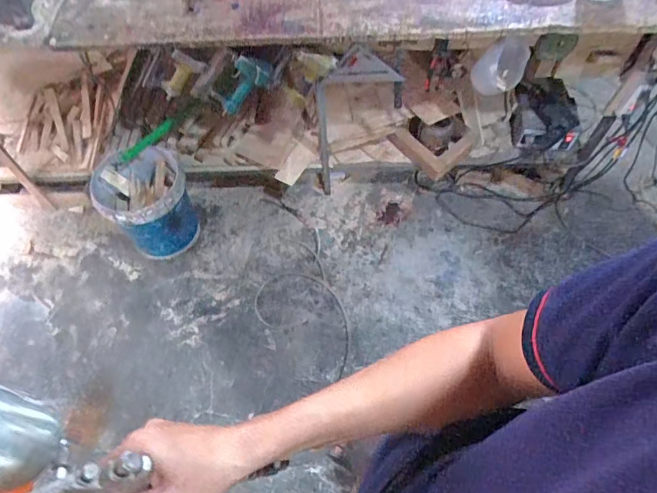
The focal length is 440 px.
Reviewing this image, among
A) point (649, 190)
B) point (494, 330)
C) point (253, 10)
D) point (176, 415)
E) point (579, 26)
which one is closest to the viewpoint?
point (494, 330)

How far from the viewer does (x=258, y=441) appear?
0.357 metres

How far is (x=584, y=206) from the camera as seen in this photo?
1537mm

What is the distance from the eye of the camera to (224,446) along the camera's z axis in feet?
1.165

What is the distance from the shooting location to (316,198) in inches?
67.62

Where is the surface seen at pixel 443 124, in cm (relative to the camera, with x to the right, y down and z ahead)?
(37.9, -40.3, 145.8)

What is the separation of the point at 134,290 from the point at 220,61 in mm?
830

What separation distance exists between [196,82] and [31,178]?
0.805 metres

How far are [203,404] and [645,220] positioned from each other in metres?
1.614

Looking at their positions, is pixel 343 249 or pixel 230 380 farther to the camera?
pixel 343 249

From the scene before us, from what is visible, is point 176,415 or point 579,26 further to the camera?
point 176,415

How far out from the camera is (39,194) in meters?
1.634

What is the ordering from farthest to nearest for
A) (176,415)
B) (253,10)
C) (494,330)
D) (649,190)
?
(649,190) → (176,415) → (253,10) → (494,330)

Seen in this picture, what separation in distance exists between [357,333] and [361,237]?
0.362 metres

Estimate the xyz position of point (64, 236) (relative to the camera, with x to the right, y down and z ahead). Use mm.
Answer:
(-963, -35, 1615)

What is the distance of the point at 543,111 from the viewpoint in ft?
5.109

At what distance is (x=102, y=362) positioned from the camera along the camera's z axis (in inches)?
55.67

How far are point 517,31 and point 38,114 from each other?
5.428 feet

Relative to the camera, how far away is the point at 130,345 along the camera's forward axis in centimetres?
144.2

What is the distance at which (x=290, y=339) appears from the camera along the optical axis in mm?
1445

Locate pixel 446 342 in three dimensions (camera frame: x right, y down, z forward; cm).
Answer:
(11.0, 8.9, 41.1)

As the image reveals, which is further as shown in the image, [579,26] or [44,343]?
[44,343]

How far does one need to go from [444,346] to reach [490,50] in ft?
3.059
